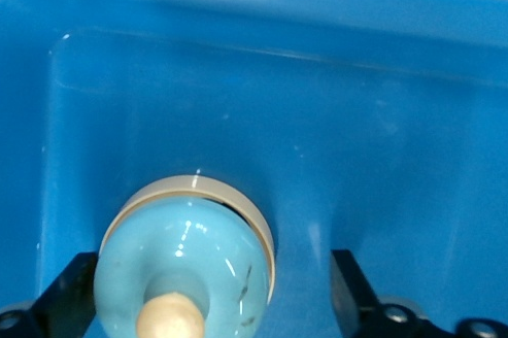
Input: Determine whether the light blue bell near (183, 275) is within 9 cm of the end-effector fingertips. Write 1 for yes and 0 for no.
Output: 1
